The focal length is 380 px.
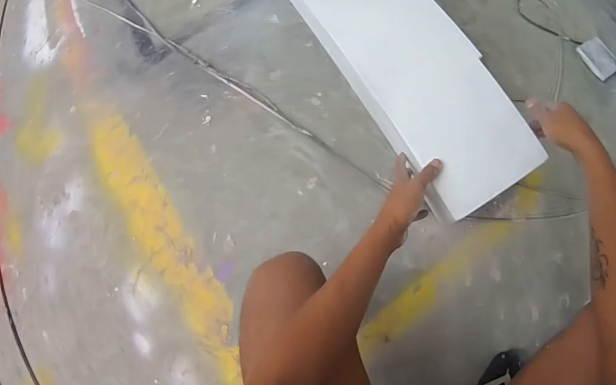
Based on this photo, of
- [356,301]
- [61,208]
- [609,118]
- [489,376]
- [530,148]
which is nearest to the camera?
[356,301]

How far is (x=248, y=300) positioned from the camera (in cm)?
48.4

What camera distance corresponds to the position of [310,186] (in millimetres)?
779

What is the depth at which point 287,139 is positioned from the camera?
810 mm

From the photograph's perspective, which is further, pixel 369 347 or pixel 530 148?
pixel 369 347

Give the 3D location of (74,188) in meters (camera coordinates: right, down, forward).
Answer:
(-0.639, -0.007, 0.877)

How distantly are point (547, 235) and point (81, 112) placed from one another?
1234mm

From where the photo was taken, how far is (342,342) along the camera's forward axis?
414 mm

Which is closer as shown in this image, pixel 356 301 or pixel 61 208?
pixel 356 301

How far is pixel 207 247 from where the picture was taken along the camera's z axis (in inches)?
30.71

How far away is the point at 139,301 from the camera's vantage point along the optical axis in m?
0.79

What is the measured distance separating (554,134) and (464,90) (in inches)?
6.25

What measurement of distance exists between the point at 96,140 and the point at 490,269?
3.320ft

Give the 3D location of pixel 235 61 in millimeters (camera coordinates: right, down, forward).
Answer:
(-182, -322, 875)

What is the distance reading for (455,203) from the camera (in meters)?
0.51

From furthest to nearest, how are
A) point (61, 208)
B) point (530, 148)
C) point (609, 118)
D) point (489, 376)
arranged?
1. point (61, 208)
2. point (609, 118)
3. point (489, 376)
4. point (530, 148)

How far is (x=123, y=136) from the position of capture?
0.88 meters

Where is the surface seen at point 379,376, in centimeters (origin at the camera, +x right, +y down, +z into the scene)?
(13.8, 36.9, 67.1)

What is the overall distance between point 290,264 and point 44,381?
93.0cm

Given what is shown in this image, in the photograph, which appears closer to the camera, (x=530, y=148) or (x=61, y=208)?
(x=530, y=148)

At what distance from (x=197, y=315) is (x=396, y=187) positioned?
0.50 metres

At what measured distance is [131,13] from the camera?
1.00 metres

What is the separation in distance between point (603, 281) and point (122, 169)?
97.4 centimetres
